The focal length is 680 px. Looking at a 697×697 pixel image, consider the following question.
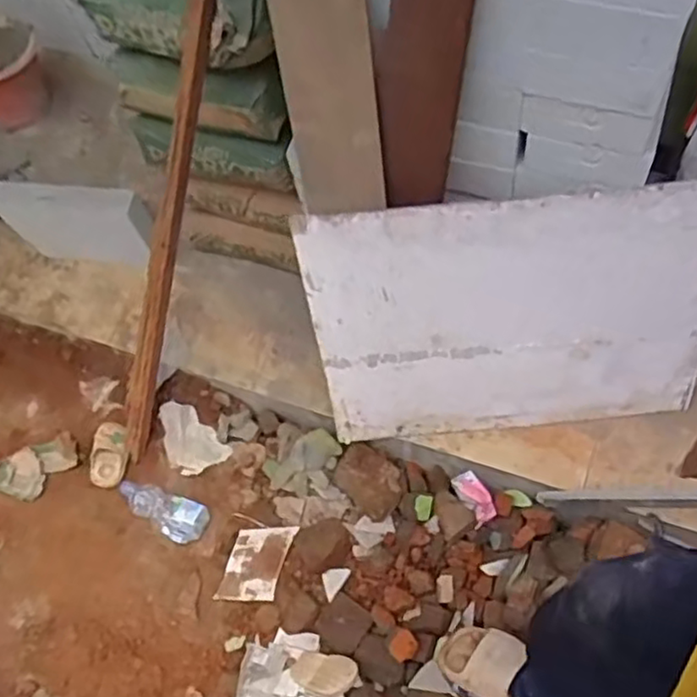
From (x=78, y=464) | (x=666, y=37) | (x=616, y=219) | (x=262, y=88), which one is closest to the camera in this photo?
(x=666, y=37)

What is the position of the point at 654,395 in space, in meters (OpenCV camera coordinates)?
(0.681, 0.106, 1.455)

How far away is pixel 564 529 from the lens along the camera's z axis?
1465mm

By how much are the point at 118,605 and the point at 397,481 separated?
66.9 centimetres

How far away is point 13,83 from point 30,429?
1005 millimetres

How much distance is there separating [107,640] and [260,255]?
3.171ft

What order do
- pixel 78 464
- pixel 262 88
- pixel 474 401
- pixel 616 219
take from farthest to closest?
1. pixel 78 464
2. pixel 474 401
3. pixel 262 88
4. pixel 616 219

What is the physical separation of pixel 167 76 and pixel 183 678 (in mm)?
1207

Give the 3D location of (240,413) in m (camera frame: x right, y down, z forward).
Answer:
(-0.260, 0.165, 1.688)

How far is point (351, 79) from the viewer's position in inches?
41.77

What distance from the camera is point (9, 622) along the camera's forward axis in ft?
4.810

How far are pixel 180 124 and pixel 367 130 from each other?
38.3 centimetres

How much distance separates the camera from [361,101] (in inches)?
42.50

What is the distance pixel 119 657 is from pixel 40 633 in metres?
0.201

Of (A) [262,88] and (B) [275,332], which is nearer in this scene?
(A) [262,88]

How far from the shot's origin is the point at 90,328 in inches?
73.30

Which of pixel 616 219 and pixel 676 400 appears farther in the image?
pixel 676 400

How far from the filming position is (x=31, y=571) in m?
1.522

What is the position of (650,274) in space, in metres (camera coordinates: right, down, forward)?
(0.569, -0.136, 1.252)

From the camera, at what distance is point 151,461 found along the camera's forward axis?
163.7 cm

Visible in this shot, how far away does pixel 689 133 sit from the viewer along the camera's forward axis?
5.188ft

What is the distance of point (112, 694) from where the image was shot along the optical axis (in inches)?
53.10

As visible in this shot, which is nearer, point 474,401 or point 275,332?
point 474,401
